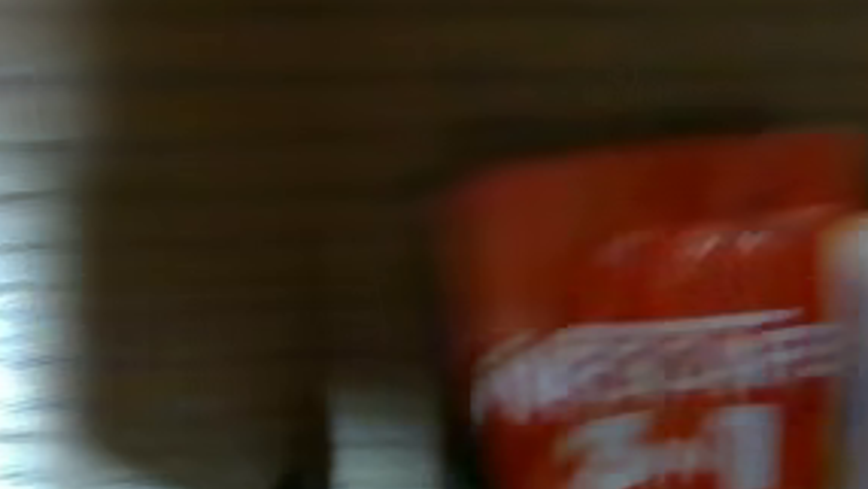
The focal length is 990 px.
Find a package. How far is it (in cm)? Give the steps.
Position in the image: (647, 344)
Edge pixels: (468, 408), (827, 441)
Size in the image = sqrt((827 - 468)^2 + (441 - 408)^2) = 361 px
Actual size: about 3.3 cm
Distance = focal length * actual size / size in the image = 990 * 3.3 / 361 = 9.0 cm
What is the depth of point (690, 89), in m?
0.09
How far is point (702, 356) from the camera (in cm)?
8.7
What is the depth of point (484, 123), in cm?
8.8
